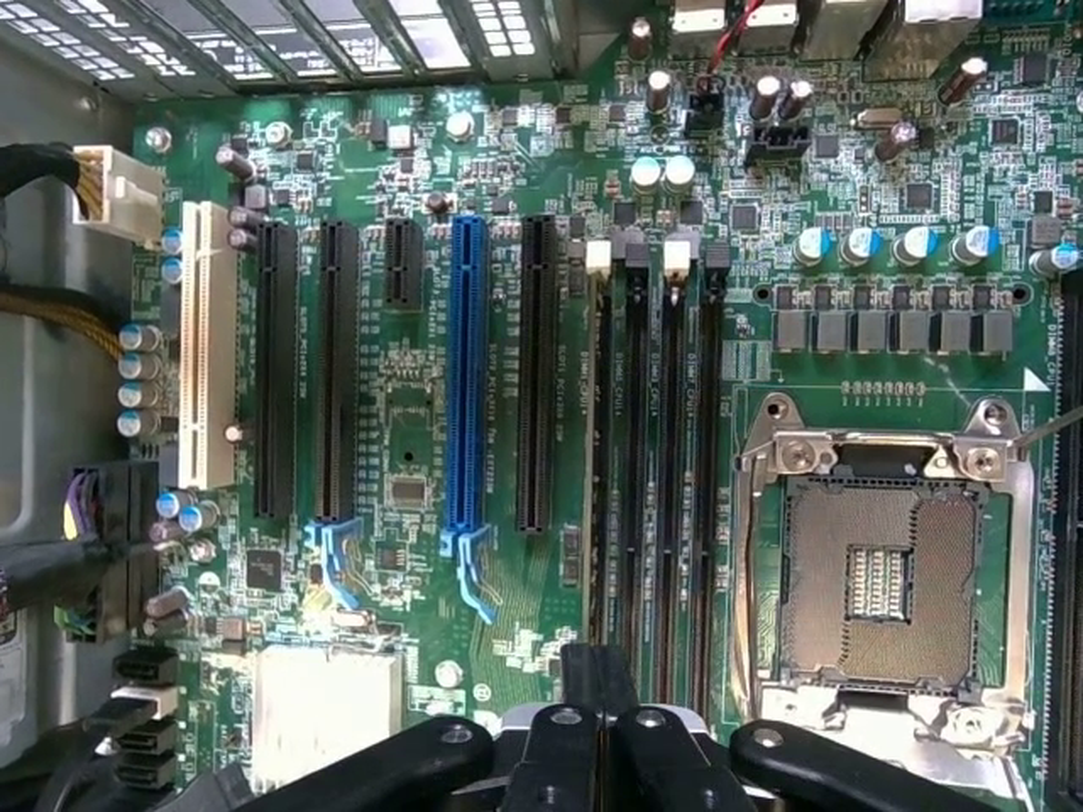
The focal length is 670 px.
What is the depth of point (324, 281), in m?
0.20
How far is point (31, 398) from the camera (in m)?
0.19
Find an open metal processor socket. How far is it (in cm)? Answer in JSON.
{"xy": [882, 559], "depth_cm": 18.2}
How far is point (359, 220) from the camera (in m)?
0.20
